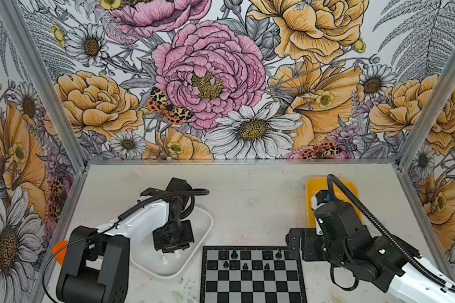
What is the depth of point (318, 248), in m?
0.679
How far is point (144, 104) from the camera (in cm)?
110.6
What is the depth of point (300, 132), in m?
1.197
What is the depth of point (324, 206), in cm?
62.1
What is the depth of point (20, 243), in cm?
92.5
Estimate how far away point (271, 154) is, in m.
1.279
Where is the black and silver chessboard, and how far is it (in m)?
(260, 302), 0.893 m
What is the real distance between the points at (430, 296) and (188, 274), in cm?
62.9
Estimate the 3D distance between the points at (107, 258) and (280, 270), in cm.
55.6
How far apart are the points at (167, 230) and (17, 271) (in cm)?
45.2
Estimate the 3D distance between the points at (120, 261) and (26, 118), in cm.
68.1
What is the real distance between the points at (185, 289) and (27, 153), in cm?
58.9
